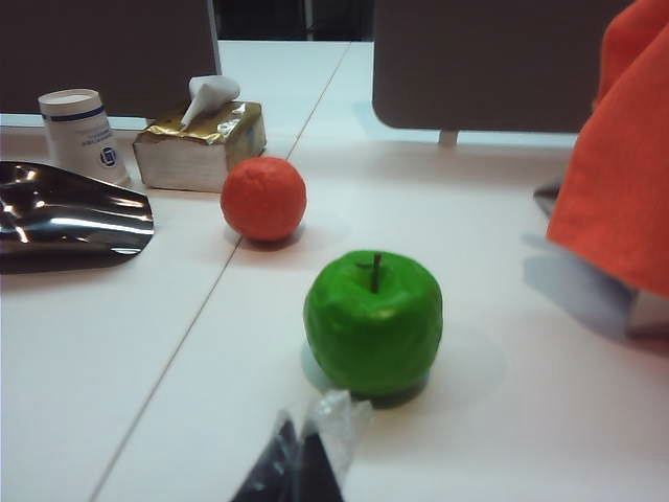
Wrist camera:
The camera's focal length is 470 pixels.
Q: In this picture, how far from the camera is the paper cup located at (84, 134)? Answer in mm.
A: That's 462mm.
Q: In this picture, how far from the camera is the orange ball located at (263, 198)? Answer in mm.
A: That's 381mm.
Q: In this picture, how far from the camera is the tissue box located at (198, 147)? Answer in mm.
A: That's 482mm.
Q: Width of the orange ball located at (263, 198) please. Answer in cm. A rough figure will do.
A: Approximately 7cm.
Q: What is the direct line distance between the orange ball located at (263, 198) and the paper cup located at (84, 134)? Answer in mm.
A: Approximately 216mm.
